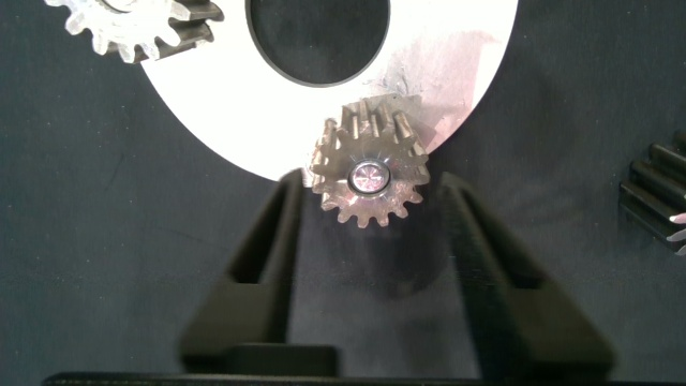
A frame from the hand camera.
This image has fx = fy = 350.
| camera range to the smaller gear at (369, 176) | 4.4 in |
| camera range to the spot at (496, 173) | 6.2 in |
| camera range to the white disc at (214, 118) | 5.5 in |
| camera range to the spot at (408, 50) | 5.1 in |
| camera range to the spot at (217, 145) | 5.8 in |
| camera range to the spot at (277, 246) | 3.5 in |
